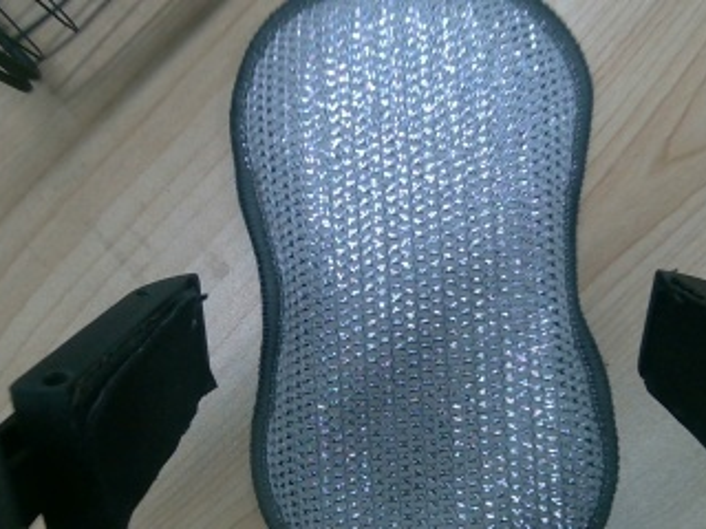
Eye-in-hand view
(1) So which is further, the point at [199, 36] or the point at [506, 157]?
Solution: point at [199, 36]
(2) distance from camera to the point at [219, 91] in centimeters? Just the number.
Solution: 14.6
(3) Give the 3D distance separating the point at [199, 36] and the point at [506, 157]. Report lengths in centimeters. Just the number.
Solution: 9.9
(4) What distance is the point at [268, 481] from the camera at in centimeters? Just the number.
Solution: 13.3
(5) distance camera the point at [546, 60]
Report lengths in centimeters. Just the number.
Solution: 12.6
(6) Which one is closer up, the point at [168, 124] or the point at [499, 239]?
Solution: point at [499, 239]
